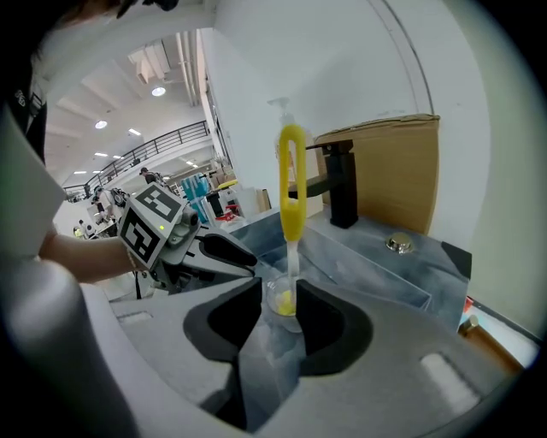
1. I'm trying to figure out if the point at column 182, row 120 or the point at column 357, row 218 is closer to the camera. Which?
point at column 357, row 218
2. I'm trying to figure out if the point at column 165, row 165 or the point at column 369, row 139 is closer to the camera. Which?
point at column 369, row 139
3. I'm trying to figure out if the point at column 205, row 106 or the point at column 191, row 191 is closer to the camera. Which?
point at column 191, row 191
4. Tell me the distance from the camera to the point at column 351, row 265. Give it in metres. Round it. Just the number.
0.2
